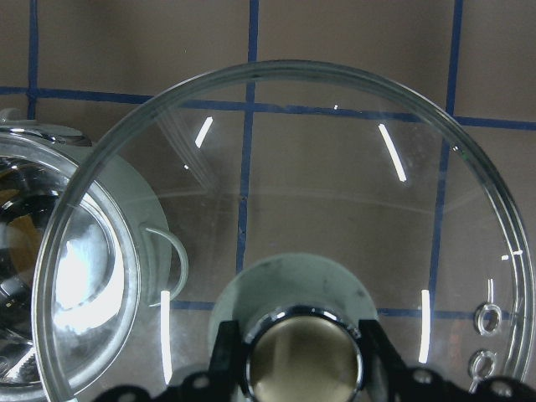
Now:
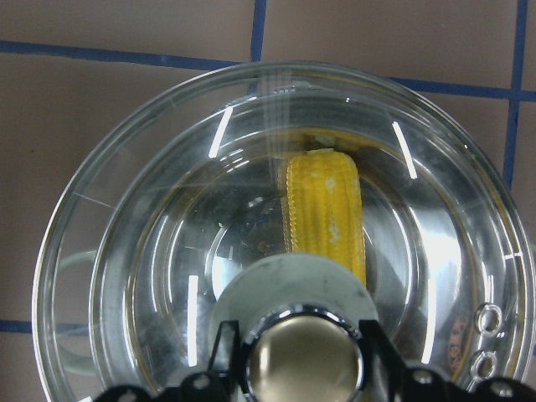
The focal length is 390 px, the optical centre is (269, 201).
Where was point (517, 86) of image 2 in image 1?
[251, 100]
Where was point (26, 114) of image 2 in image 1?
out of view
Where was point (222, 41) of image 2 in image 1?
[5, 72]
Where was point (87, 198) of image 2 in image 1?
out of view
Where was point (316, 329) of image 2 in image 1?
moved
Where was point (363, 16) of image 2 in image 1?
[117, 47]
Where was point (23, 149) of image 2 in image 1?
out of view
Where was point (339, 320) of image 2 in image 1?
moved
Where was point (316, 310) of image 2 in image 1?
moved
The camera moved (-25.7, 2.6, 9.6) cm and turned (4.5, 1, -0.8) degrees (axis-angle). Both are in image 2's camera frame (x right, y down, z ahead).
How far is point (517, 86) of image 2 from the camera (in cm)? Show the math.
Same point in image 1: (251, 100)
Lens distortion: small
With the camera's turn undone = (251, 100) rotated by (-4.5, -1, 0.8) degrees = (246, 132)
Parallax in x = 246 - 517 = -271 px
Pixels from centre = 246 - 269 = -23 px
Depth = (focal length * move right - pixels from centre * move ahead) / parallax = (390 * (-25.7) - (-23) * 9.6) / (-271) = (-10023 - (-220.8)) / (-271) = -9802.2 / (-271) = 36.2 cm
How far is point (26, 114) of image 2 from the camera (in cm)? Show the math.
Same point in image 1: out of view, so can't triangulate
Depth ≈ 32.8 cm
